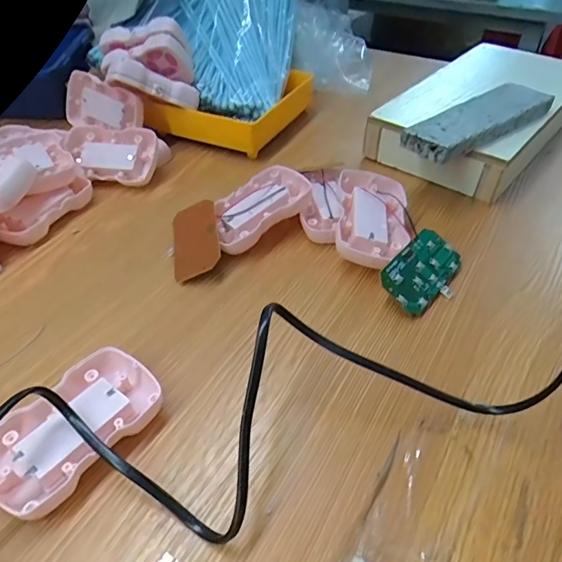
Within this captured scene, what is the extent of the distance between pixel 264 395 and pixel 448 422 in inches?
4.01

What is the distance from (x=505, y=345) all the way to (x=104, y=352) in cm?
24.6

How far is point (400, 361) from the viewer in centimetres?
27.6

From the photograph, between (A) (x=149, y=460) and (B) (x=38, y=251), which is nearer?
(A) (x=149, y=460)

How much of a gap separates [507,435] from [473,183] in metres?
0.233

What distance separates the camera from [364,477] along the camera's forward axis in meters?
0.228

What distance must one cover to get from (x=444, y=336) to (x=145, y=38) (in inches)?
15.50

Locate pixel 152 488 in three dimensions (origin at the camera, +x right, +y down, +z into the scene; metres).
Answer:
(-0.060, 0.097, 0.215)

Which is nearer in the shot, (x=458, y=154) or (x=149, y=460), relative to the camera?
(x=149, y=460)

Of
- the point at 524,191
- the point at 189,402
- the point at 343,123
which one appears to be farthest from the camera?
the point at 343,123

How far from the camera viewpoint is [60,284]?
336 millimetres

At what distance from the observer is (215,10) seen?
51.5cm

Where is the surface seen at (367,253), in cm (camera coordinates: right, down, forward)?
(6.1, -2.0, 32.5)

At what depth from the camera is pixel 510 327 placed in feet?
0.989

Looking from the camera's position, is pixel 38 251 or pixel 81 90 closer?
pixel 38 251

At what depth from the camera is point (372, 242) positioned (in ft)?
1.087

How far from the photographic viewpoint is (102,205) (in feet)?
1.336

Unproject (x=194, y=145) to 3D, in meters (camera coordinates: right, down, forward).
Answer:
(-0.089, -0.138, 0.470)

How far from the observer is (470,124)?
38.5 cm

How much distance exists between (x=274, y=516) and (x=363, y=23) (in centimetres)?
114.2

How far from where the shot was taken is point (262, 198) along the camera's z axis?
1.192 feet

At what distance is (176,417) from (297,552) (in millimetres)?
95

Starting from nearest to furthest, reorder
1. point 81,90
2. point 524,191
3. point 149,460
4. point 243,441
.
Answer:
point 243,441
point 149,460
point 524,191
point 81,90
